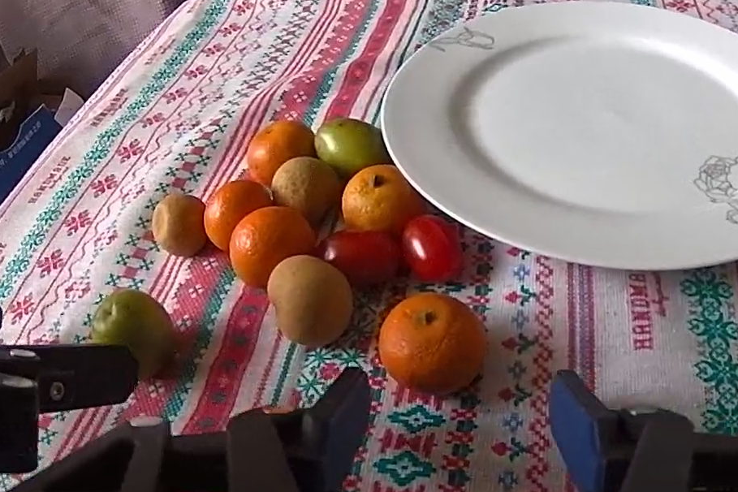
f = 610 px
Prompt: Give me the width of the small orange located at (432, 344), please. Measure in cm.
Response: 3.1 cm

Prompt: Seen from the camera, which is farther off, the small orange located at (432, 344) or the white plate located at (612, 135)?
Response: the white plate

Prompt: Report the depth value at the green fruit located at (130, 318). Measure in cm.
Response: 18.1 cm

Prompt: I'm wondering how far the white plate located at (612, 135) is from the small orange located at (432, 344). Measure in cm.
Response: 13.6 cm

